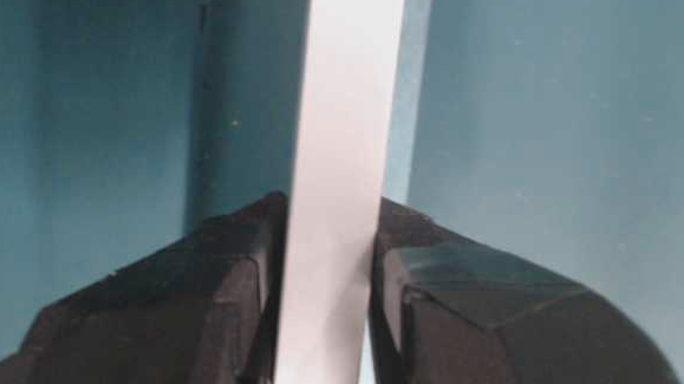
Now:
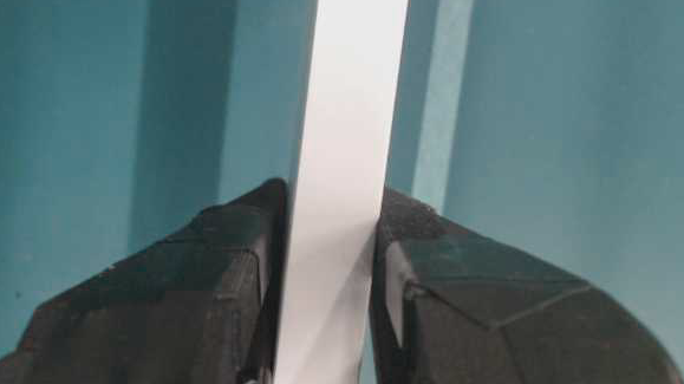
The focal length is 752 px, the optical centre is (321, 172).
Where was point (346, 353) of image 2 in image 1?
moved
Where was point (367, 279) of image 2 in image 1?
moved
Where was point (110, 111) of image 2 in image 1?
out of view
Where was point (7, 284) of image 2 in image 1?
out of view
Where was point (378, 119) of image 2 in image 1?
moved
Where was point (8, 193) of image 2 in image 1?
out of view
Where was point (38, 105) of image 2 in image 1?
out of view
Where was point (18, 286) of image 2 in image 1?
out of view
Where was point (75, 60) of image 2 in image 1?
out of view
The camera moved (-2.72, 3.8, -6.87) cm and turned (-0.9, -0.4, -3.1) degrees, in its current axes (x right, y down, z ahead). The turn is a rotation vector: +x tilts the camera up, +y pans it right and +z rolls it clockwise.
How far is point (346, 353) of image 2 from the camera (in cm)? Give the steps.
Same point in image 1: it moved, so can't triangulate
Depth ~ 12.5 cm
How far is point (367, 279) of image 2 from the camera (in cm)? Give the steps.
Same point in image 1: it moved, so can't triangulate
Depth ~ 12.3 cm
